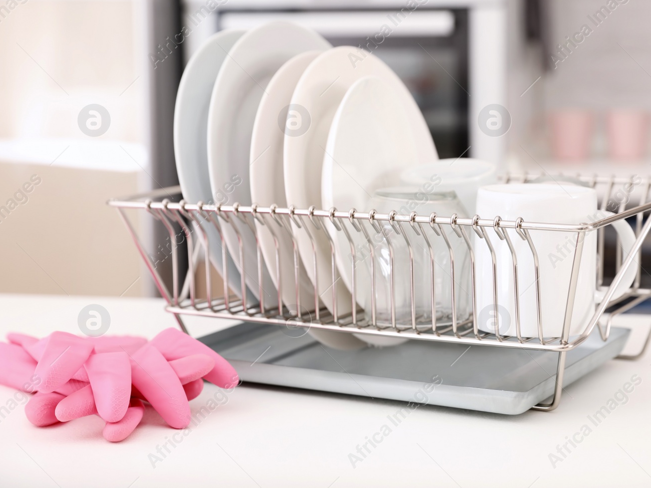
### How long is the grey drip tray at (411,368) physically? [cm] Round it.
approx. 33 cm

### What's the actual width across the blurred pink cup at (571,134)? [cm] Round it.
approx. 9 cm

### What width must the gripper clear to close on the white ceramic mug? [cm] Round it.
approx. 12 cm

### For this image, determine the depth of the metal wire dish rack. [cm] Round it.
approx. 94 cm

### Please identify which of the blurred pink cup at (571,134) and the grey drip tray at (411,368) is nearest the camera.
the grey drip tray

